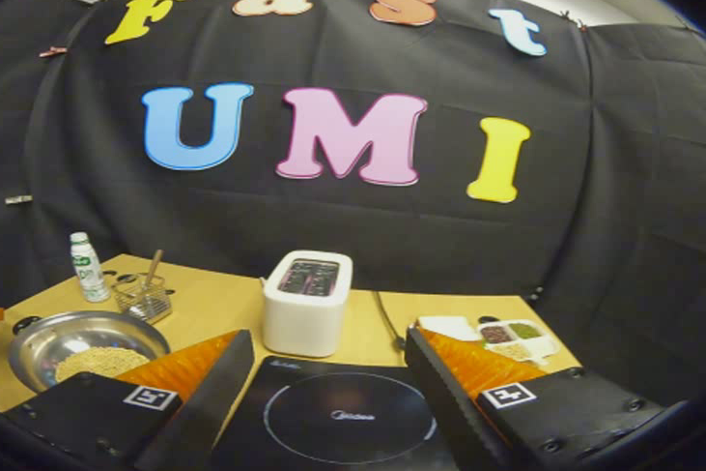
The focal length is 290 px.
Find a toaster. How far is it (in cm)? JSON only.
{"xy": [306, 303], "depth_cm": 38.6}
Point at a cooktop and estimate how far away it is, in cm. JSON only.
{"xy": [347, 424], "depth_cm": 26.2}
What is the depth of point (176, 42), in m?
0.58
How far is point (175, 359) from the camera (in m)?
0.10
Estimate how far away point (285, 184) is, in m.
0.70
